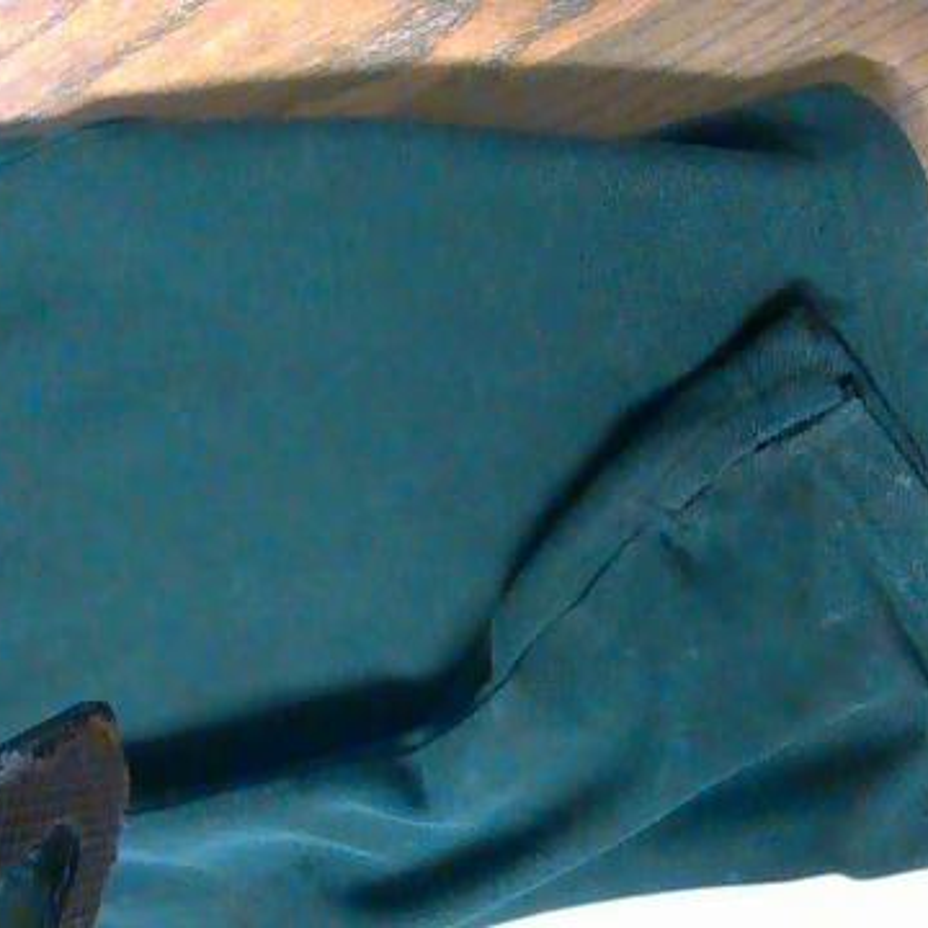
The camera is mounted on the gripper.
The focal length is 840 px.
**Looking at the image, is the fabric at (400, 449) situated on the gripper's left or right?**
left

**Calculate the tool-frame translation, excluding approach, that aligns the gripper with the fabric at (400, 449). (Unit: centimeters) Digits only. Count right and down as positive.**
-3.6, 2.2

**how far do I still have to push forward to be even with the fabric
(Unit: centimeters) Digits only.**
13.9

